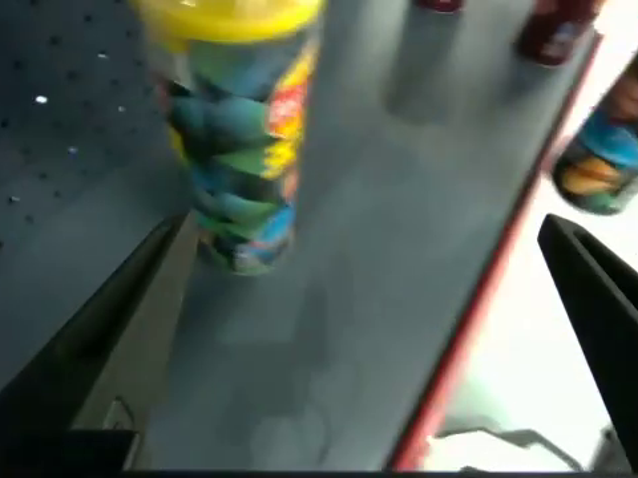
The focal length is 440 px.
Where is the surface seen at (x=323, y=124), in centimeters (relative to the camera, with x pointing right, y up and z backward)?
(0.4, 10.3, -39.8)

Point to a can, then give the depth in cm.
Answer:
(235,133), 19.1 cm

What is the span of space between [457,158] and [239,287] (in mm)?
222

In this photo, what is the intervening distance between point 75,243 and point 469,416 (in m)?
0.31

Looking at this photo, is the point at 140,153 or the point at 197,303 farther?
the point at 140,153

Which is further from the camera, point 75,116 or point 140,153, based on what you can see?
point 140,153

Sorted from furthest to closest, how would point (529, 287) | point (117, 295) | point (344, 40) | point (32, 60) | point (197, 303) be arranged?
point (344, 40) → point (529, 287) → point (197, 303) → point (32, 60) → point (117, 295)

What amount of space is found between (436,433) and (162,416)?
0.590ft

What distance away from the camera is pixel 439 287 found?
0.32m

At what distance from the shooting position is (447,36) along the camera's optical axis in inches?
18.77

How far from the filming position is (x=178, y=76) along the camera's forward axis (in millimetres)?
170

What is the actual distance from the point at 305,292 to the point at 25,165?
0.649 ft

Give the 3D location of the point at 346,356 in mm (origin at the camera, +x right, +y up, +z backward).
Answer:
(18, -80, -296)

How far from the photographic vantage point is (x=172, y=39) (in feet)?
0.51

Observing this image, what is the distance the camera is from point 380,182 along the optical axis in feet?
1.21

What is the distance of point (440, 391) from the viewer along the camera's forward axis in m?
0.29

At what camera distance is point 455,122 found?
1.346ft

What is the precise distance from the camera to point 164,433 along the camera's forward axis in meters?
0.27
